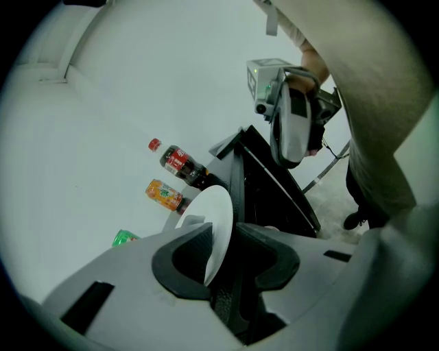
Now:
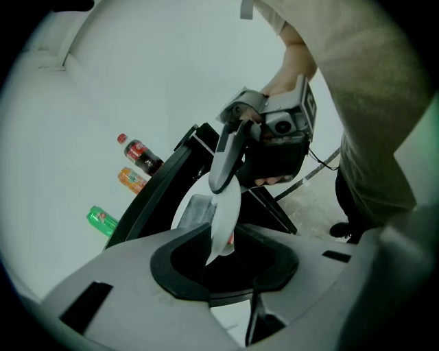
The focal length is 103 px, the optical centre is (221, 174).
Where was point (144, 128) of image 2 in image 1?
[161, 136]
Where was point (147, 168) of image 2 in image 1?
[191, 178]
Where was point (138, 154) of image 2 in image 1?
[182, 162]
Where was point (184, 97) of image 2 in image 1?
[203, 102]
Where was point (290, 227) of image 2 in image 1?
[316, 223]
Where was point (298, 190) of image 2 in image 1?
[315, 188]
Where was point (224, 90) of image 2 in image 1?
[243, 93]
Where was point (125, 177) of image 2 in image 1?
[156, 191]
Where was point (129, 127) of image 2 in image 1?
[144, 137]
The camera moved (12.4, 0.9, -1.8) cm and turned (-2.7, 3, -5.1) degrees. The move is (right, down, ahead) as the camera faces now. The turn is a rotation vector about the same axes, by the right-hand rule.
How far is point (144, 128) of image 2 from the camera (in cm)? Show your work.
Same point in image 1: (161, 136)
Lens distortion: too large to triangulate
Depth by eye ~ 54.8 cm
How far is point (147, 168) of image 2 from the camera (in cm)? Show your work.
Same point in image 1: (191, 178)
Lens distortion: too large to triangulate
Depth by eye ~ 25.1 cm
